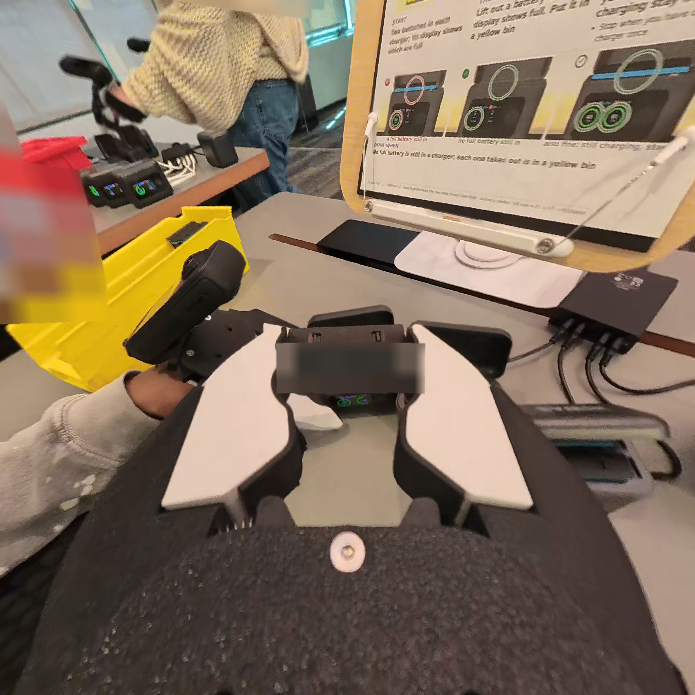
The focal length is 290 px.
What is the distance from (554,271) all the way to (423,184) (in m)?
0.201

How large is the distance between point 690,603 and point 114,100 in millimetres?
1384

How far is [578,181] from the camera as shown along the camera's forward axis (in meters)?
0.221

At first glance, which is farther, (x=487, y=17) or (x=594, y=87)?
(x=487, y=17)

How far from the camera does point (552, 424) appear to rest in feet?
0.538

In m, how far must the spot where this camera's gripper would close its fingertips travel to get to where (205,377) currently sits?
0.135

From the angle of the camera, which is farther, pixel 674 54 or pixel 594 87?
pixel 594 87

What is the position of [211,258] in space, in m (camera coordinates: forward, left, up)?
(0.174, 0.081, 0.053)

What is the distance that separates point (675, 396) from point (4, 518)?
53.0 cm

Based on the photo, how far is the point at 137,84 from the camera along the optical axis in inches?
33.51

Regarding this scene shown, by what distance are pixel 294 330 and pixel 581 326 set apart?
11.31 inches

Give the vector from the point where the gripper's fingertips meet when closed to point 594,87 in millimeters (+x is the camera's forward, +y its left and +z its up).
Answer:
(60, -172, 173)

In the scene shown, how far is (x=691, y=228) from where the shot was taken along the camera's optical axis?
0.631ft

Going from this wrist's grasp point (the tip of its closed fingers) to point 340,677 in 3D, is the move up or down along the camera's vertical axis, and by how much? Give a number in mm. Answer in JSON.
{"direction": "down", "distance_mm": 51}

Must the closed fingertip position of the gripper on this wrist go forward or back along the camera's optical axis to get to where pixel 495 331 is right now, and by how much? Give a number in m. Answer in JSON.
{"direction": "forward", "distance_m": 0.065}

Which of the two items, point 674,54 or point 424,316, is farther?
point 424,316

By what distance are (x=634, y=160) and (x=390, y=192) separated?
202mm

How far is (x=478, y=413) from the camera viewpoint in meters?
0.082

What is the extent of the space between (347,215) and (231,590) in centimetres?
61.0

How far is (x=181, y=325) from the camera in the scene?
7.79 inches

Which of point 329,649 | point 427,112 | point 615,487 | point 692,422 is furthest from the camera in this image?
point 427,112

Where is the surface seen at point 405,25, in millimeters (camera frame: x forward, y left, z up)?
(274, -55, 302)

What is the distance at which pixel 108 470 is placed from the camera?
0.243 m

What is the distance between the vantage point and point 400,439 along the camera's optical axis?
0.243 ft

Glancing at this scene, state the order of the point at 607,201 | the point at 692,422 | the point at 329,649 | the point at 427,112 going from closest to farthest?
the point at 329,649 < the point at 607,201 < the point at 692,422 < the point at 427,112

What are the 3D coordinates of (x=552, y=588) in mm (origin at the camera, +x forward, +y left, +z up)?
(45, -32, -37)

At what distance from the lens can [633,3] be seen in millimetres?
182
